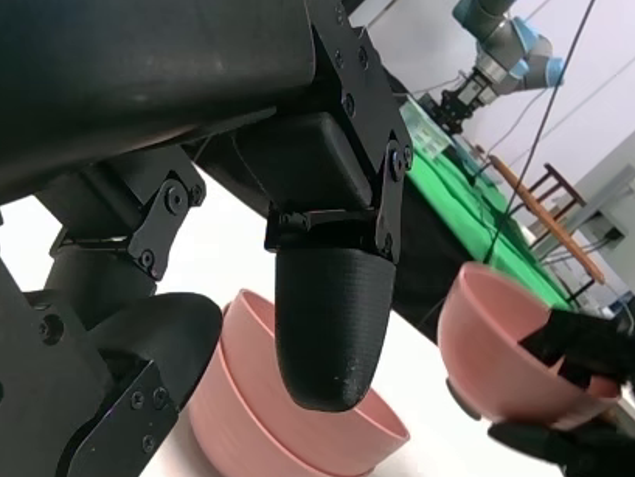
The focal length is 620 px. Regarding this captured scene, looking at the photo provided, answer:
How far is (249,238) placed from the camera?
1.870 feet

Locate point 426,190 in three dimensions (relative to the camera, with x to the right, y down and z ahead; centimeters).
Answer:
(18.2, -8.1, 103.2)

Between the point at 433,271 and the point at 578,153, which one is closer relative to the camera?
the point at 433,271

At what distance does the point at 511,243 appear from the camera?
1272 mm

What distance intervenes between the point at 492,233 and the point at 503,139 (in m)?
1.149

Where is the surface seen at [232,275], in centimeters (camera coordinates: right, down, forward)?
(-6.8, 3.0, 49.4)

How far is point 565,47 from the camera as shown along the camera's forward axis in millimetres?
2177

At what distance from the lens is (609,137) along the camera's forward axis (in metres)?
2.319

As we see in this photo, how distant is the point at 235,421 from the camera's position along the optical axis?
0.287 m

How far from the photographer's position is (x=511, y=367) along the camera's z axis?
0.341 metres

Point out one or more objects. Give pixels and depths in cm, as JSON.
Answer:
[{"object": "carried bowl", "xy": [505, 359], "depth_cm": 34.3}]

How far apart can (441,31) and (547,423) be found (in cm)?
190.5

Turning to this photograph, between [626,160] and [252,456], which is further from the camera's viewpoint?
[626,160]

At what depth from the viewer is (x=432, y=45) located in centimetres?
207.4

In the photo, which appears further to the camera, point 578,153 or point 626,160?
point 578,153

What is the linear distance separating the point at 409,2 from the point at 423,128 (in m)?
1.063

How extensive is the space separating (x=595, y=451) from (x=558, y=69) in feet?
4.789

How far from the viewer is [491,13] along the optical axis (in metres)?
1.309
